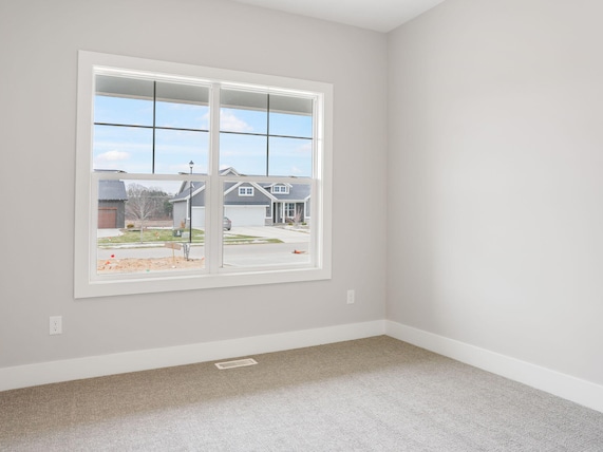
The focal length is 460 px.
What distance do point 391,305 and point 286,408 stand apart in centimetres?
194

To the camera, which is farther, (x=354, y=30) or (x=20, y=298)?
(x=354, y=30)

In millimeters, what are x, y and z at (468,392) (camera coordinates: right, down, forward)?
(1093, 1089, 3018)

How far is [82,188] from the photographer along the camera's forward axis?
10.6 feet

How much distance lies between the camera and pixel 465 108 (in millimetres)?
3652

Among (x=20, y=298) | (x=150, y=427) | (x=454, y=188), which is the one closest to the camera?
(x=150, y=427)

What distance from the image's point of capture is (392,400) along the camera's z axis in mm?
2900

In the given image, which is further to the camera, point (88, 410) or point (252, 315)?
point (252, 315)

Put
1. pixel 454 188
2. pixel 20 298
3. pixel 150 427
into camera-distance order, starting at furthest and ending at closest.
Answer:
pixel 454 188 > pixel 20 298 > pixel 150 427

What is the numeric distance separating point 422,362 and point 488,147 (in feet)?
5.69

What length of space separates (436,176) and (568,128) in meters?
1.17

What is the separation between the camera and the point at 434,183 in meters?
3.95

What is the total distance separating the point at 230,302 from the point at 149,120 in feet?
5.14

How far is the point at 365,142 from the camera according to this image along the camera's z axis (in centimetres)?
437

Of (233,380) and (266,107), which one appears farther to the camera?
(266,107)

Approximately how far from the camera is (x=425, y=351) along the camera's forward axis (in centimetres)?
393

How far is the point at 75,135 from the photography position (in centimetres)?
321

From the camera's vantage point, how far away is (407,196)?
13.9ft

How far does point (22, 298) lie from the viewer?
3.09m

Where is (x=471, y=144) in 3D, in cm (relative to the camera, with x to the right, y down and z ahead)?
(133, -64, 360)

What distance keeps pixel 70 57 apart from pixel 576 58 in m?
3.32

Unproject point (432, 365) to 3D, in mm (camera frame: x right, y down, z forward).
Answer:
(1009, 1077, 3549)

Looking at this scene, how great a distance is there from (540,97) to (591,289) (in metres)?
1.29
